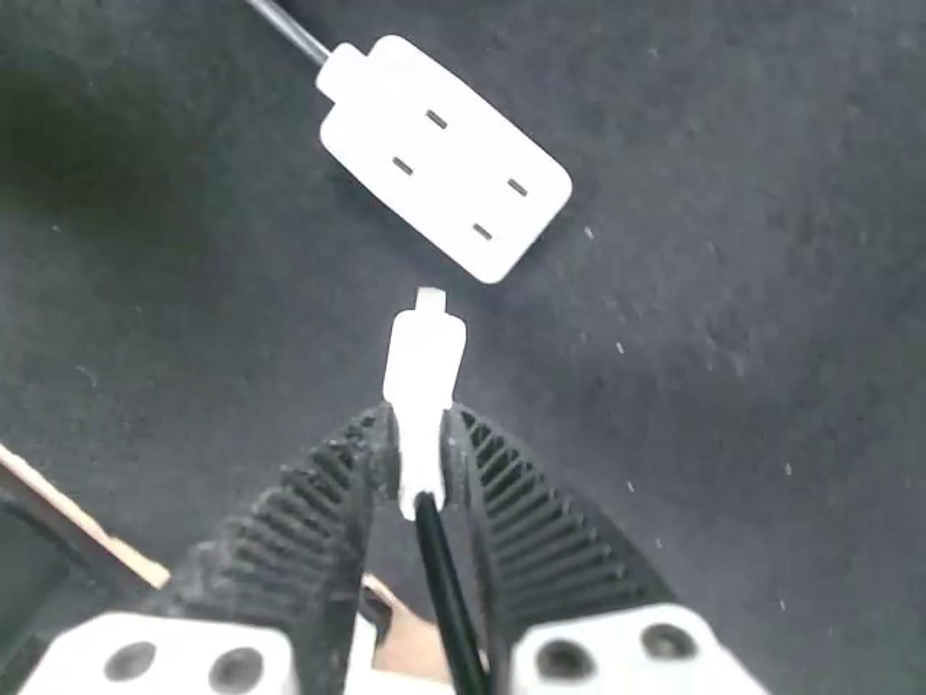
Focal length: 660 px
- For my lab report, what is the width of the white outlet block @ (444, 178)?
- About 0.032 m
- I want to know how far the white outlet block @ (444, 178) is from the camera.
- About 0.154 m
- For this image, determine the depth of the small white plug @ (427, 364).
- About 0.143 m
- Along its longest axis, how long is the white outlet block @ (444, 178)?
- About 0.062 m
